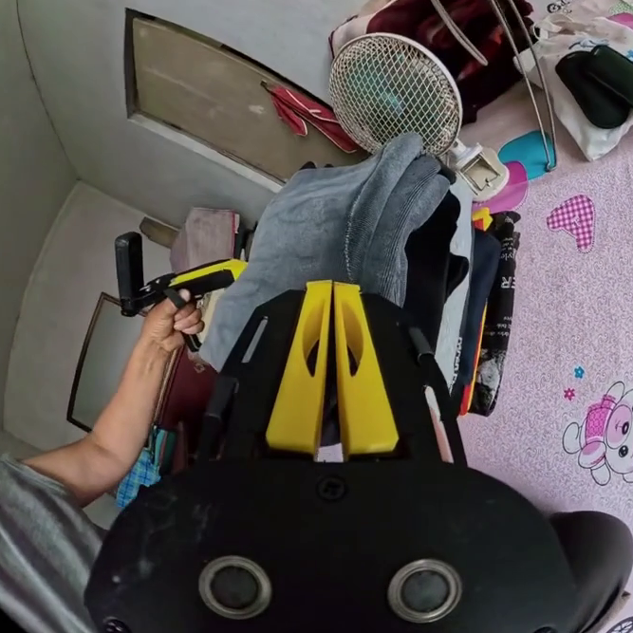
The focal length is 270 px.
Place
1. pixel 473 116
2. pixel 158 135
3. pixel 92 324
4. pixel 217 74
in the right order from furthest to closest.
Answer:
pixel 92 324, pixel 158 135, pixel 217 74, pixel 473 116

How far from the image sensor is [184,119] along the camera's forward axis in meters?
1.240

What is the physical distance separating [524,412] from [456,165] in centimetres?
40.0

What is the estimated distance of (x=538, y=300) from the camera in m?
0.284

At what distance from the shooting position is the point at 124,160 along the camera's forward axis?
174.6 centimetres

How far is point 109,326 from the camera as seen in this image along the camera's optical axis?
284.9cm

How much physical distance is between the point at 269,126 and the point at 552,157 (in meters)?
1.337

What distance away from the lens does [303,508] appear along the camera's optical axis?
0.046 metres

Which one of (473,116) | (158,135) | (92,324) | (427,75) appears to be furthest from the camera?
(92,324)

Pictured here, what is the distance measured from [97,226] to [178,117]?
2.343 metres

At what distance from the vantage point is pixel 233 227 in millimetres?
2043

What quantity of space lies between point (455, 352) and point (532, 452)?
171 mm

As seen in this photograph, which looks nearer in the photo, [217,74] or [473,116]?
[473,116]

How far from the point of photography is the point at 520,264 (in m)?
0.313

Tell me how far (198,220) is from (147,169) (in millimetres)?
712

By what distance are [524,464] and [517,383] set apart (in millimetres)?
104

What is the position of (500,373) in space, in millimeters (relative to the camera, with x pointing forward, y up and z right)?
(295, -81, 236)

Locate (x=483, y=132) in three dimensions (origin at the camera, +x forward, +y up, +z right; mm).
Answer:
(417, 388, 364)

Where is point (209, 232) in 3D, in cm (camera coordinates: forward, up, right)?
(202.4, 66.6, -89.2)

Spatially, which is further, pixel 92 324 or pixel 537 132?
pixel 92 324

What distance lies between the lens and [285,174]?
1.589 metres

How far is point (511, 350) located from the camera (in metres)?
0.302

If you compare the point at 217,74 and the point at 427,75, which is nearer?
the point at 427,75
